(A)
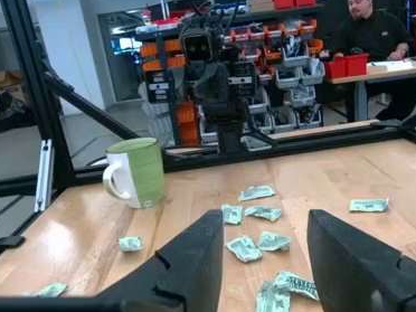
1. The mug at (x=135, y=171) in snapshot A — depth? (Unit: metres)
about 0.58 metres
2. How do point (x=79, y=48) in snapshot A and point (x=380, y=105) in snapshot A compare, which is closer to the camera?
point (x=380, y=105) in snapshot A
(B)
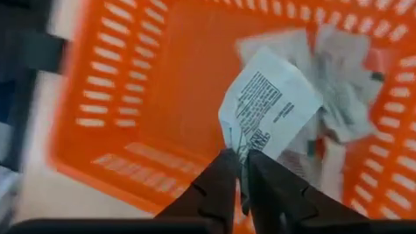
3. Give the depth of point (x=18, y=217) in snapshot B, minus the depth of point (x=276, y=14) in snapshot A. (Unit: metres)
-2.03 metres
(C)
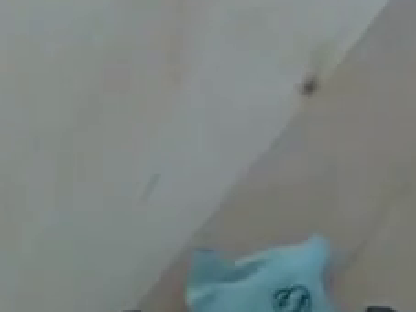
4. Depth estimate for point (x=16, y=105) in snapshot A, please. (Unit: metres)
about 0.78 metres
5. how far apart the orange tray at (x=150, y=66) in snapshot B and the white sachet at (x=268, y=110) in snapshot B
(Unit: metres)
about 0.09 metres
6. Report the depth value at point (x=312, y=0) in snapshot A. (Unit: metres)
about 2.23 metres
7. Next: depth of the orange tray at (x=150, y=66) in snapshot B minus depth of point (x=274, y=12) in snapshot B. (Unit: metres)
about 0.03 metres
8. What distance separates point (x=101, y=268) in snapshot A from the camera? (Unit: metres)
about 0.45 metres
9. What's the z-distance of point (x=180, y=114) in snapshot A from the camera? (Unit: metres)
about 2.66 metres
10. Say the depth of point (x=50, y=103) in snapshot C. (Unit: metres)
about 0.13 metres
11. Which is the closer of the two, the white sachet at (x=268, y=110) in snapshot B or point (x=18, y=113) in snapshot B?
the white sachet at (x=268, y=110) in snapshot B
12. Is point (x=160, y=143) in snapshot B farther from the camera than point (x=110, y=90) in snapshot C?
yes
